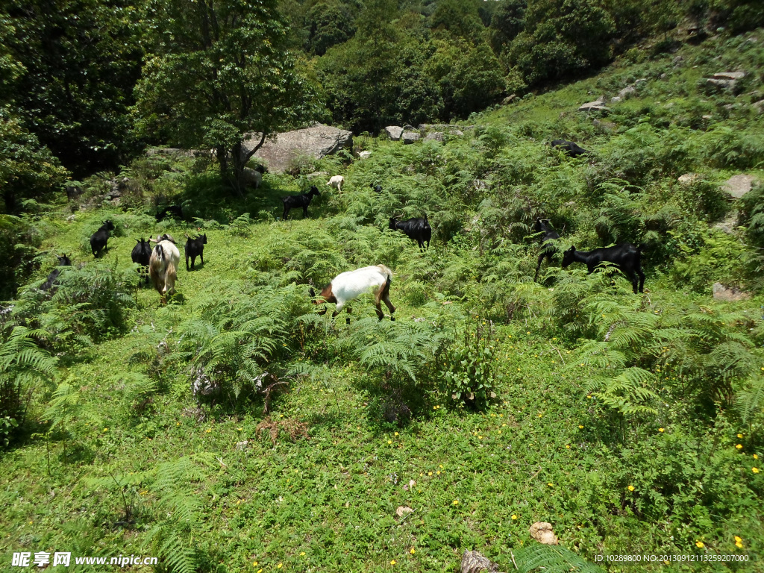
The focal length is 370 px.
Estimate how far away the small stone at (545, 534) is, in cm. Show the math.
Edge pixels: (531, 524), (557, 544)
Real size ≈ 34.7 cm
Apparent size = √((557 − 531)² + (544 − 524)²) = 33 px
Distance = focal length × real size / apparent size = 370 × 34.7 / 33 = 389.1 cm
